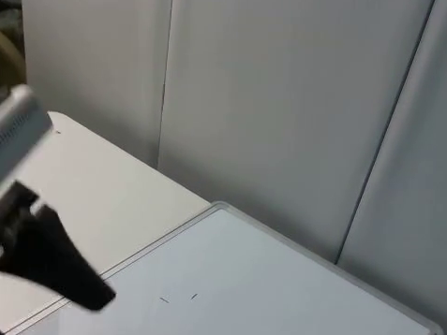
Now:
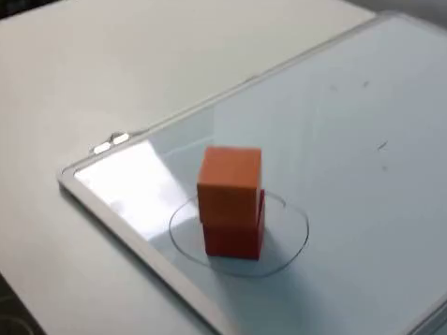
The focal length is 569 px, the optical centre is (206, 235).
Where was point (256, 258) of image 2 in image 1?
out of view
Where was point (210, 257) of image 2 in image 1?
out of view
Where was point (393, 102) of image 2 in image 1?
[217, 320]
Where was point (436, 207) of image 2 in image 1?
out of view
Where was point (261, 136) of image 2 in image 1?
out of view
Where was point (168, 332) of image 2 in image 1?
out of view
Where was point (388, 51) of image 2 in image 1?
[213, 257]
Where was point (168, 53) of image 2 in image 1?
out of view
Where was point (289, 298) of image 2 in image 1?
out of view
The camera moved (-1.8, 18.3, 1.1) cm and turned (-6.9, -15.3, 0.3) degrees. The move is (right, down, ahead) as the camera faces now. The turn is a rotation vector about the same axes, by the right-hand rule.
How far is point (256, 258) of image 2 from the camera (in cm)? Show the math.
In image 1: out of view, so can't triangulate
Depth by eye ≈ 52.3 cm
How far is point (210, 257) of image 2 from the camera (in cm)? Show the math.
In image 1: out of view, so can't triangulate
Depth by eye ≈ 53.1 cm
